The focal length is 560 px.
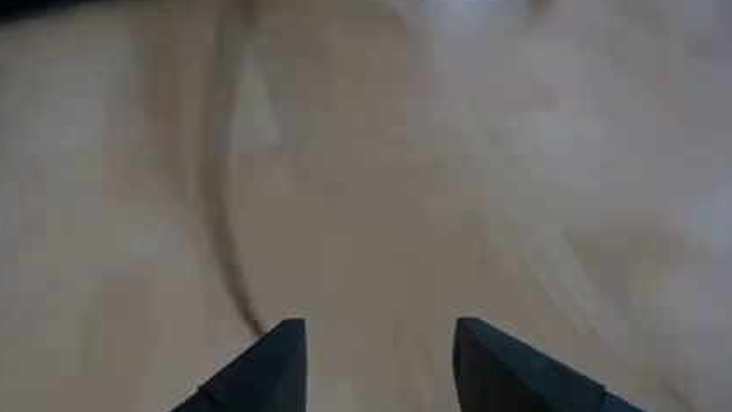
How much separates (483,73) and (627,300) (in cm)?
14.2

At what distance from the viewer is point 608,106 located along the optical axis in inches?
10.08

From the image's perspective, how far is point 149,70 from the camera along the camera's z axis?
0.32m

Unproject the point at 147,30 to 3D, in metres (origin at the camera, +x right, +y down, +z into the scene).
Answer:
(-0.140, -0.112, 0.359)

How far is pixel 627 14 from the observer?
0.31m

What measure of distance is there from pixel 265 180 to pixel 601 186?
0.13 metres

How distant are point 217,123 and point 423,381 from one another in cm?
16.9

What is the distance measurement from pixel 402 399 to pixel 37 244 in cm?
16.5

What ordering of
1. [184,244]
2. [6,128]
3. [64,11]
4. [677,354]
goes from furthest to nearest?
1. [64,11]
2. [6,128]
3. [184,244]
4. [677,354]

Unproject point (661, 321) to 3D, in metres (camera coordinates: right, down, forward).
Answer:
(0.090, 0.035, 0.175)

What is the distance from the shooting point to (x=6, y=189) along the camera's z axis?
0.830 feet

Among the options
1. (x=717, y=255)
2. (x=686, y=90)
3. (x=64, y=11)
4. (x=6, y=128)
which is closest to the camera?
(x=717, y=255)

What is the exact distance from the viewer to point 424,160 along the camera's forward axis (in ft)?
0.79

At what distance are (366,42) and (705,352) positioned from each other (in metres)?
0.22

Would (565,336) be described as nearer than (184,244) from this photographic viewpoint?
Yes

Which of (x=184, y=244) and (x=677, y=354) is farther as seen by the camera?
(x=184, y=244)

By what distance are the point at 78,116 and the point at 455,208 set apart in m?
0.21

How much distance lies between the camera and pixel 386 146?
249 millimetres

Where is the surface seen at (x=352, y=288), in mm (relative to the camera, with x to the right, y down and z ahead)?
(-5, 29, 194)

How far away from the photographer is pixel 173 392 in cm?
17.0

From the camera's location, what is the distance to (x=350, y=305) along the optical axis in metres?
0.19

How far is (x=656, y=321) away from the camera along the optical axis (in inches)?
6.89
